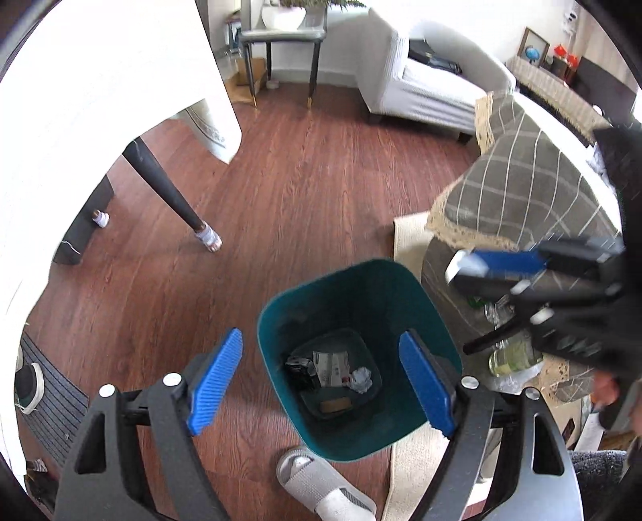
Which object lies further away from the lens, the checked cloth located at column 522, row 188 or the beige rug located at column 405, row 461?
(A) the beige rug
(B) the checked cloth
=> A
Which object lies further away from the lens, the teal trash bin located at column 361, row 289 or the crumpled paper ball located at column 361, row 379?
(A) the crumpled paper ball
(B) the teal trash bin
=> A
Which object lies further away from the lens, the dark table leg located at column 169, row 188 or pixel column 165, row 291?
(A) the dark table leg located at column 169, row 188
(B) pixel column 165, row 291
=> B
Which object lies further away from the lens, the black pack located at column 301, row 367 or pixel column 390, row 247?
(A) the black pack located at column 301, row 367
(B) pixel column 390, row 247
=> B
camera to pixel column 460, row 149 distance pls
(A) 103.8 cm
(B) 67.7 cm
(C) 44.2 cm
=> A
